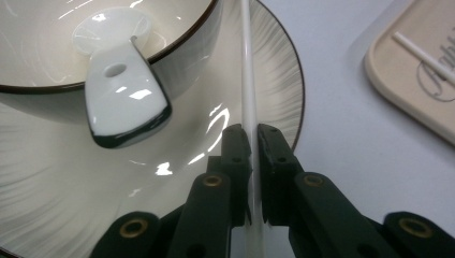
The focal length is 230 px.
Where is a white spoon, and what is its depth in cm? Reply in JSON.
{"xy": [128, 105], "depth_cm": 5.2}
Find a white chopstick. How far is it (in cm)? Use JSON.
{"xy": [442, 71], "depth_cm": 17.1}
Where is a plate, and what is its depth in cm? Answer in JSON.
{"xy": [74, 184], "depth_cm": 12.2}
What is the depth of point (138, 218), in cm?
6.0
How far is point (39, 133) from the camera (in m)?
0.130
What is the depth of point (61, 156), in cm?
12.7
